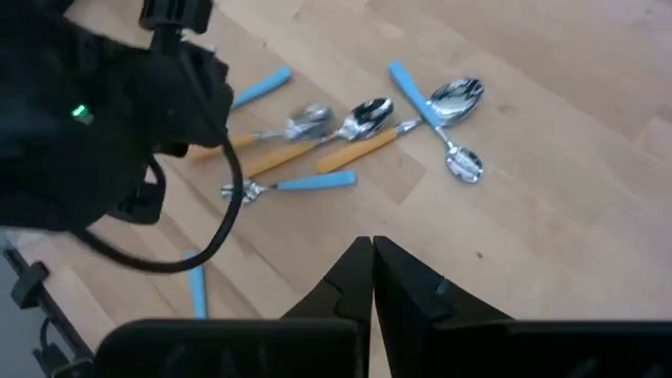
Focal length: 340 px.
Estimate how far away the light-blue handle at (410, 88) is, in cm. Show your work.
Real size ≈ 8.7 cm
Opposite edges: (391, 63), (438, 126)
Size in pixels = √((438 − 391)² + (126 − 63)²) = 79 px
Depth = focal length × real size / size in pixels = 340 × 8.7 / 79 = 37.4 cm
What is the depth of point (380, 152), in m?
0.369
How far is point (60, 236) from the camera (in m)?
0.442
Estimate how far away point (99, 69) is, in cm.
19.0
